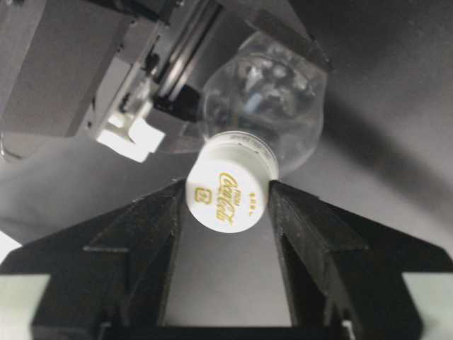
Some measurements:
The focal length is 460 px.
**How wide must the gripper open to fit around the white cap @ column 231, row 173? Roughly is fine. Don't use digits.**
Three centimetres.

